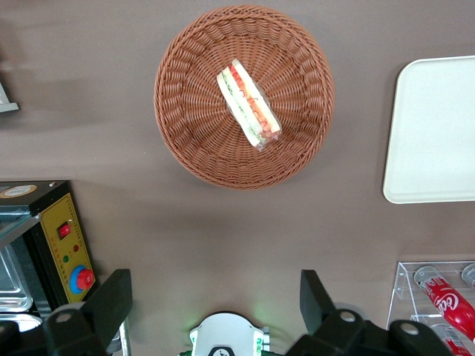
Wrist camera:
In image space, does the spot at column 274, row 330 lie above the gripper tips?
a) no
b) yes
a
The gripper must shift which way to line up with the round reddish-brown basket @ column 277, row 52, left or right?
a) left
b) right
b
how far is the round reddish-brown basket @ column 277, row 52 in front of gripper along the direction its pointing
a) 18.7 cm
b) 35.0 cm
b
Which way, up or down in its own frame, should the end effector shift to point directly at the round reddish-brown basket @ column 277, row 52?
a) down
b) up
b
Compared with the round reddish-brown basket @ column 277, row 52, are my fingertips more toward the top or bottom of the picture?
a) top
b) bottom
b
